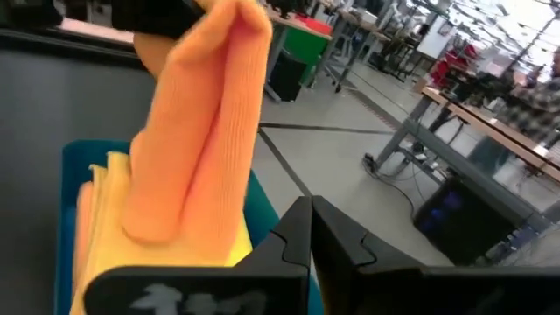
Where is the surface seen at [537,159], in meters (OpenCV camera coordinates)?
(1.678, -0.007, 1.834)

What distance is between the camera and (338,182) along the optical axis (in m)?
2.162

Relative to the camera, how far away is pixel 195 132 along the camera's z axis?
15.9 centimetres

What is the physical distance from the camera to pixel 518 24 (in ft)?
11.089

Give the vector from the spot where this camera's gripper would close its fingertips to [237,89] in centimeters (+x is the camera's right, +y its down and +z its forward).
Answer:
(-3.2, -5.3, 3.0)

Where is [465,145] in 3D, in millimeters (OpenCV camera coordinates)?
(1838, -150, 2806)

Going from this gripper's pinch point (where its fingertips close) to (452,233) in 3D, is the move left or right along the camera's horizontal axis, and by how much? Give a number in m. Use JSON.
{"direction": "right", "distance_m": 1.222}

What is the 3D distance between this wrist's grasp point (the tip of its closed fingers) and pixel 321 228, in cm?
2.7

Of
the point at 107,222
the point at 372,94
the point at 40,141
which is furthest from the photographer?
the point at 372,94

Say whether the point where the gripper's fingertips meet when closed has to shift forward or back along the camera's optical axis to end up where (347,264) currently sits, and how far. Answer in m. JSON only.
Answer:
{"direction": "back", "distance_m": 0.047}

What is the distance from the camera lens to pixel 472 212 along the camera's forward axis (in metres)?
1.909

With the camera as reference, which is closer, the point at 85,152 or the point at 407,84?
the point at 85,152

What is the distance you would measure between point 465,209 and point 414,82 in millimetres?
3456

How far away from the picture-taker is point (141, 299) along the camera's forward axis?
0.119ft

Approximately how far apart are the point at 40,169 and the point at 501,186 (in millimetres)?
2454

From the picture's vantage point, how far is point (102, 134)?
37.1 centimetres

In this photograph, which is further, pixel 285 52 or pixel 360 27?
pixel 360 27

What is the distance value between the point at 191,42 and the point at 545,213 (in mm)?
2516

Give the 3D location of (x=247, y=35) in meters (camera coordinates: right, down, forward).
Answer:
(-0.016, -0.058, 0.132)

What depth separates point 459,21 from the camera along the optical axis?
392.9 cm

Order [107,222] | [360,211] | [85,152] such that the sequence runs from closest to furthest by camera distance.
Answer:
[107,222] < [85,152] < [360,211]

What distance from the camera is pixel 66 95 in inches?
15.76

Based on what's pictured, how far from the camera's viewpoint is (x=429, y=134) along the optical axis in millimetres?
2373

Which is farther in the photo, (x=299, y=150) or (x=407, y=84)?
(x=407, y=84)

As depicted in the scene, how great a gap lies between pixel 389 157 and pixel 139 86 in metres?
2.687

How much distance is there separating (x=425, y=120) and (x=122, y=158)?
2911mm

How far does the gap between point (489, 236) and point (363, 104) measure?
2537 mm
